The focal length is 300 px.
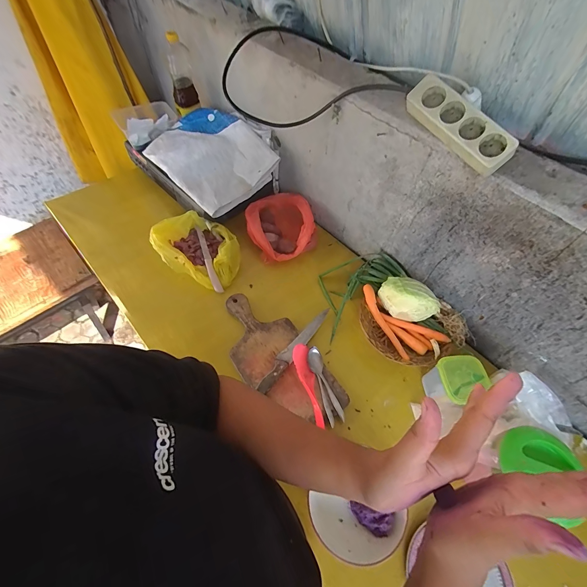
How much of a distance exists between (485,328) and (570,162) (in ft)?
1.22

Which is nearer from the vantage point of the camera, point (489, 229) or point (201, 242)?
point (489, 229)

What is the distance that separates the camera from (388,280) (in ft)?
2.41

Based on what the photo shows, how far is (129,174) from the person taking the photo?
106.7cm

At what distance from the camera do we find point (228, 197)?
833 millimetres

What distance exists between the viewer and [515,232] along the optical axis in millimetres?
545

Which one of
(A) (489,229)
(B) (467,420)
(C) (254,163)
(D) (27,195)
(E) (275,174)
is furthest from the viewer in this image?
(D) (27,195)

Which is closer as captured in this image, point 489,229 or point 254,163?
point 489,229

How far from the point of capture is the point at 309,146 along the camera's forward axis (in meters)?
0.81

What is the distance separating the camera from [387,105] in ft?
1.94

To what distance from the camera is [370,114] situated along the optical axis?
616mm

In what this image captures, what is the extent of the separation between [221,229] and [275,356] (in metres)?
0.39

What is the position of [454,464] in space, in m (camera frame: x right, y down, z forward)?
(0.119, 0.127, 0.221)

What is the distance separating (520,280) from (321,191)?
0.54 metres

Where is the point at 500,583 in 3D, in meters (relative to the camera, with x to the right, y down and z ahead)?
(0.355, 0.499, 0.512)

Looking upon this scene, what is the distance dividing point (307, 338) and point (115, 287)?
54.7 cm

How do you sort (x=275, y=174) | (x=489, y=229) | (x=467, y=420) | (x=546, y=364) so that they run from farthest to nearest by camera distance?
(x=275, y=174)
(x=546, y=364)
(x=489, y=229)
(x=467, y=420)

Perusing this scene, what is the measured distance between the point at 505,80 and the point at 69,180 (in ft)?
5.05

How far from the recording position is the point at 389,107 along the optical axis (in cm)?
59.1

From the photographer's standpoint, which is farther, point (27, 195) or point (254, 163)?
point (27, 195)

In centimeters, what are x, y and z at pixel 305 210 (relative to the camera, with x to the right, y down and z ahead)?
(3.6, -25.2, 90.3)

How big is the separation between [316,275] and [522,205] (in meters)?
0.47

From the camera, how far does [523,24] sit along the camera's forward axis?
1.345ft
